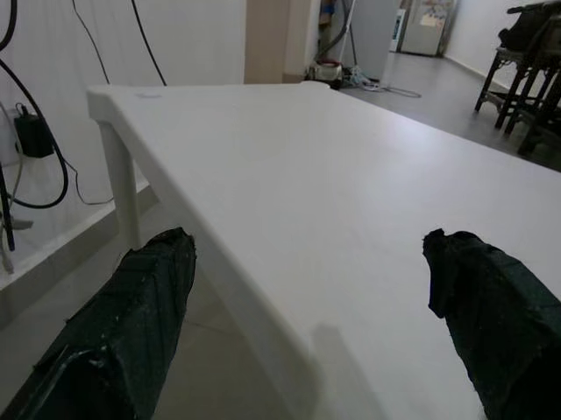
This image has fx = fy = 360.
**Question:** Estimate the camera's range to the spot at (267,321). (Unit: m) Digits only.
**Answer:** 0.163

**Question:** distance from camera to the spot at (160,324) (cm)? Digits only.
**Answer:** 7.9

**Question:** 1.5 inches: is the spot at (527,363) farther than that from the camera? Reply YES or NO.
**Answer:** YES

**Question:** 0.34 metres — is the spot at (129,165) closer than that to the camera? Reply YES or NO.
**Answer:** NO

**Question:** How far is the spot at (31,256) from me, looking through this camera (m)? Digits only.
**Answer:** 0.690

